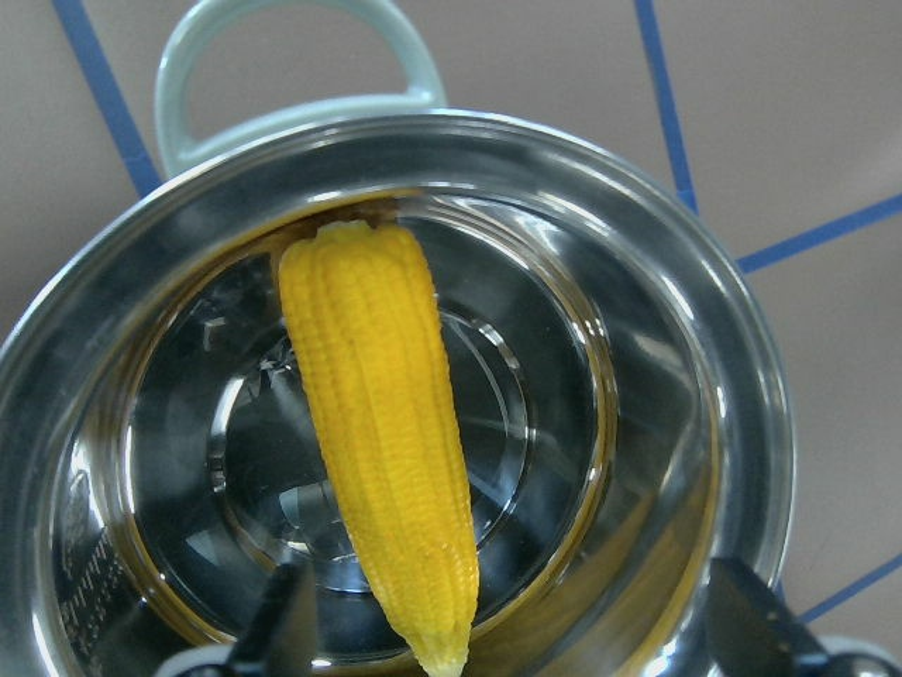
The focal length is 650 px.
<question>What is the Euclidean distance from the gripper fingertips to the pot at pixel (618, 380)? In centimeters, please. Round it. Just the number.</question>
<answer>12</answer>
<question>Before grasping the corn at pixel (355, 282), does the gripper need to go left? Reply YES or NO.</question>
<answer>YES.</answer>
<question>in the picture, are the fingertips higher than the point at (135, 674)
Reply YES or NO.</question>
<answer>YES.</answer>
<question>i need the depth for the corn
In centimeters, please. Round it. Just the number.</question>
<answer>20</answer>
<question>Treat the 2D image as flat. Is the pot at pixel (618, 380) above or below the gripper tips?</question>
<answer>Above.</answer>
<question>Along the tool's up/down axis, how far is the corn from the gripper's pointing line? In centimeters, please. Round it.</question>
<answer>up 7</answer>
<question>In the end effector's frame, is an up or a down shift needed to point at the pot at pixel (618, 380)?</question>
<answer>up</answer>
